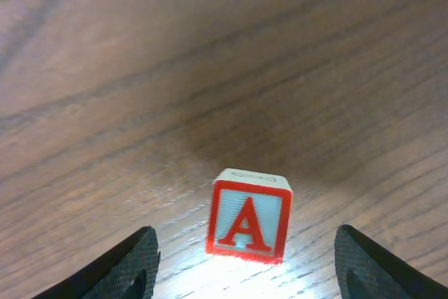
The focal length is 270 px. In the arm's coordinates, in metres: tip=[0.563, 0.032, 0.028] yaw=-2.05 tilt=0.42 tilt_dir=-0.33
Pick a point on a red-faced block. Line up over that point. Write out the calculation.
Red-faced block: pixel (252, 195)
Where the gripper would land: (243, 244)
Offset right in the picture ≈ 0.003 m
Offset up in the picture ≈ 0.018 m
Picture right, in the arm's axes = (cos(yaw), sin(yaw)) = (cos(-2.05), sin(-2.05)) = (-0.461, -0.887)
Picture up, in the arm's axes = (-sin(yaw), cos(yaw)) = (0.887, -0.461)
Move = offset right × picture right + offset up × picture up = 0.003 × (-0.461, -0.887) + 0.018 × (0.887, -0.461) = (0.015, -0.011) m
New position = tip + move = (0.563, 0.032) + (0.015, -0.011) = (0.578, 0.021) m
Distance to move = √(0.015² + (-0.011)²) = 0.019 m
Lined up before moving (within 0.02 m)? 0.019 < 0.02, so yes
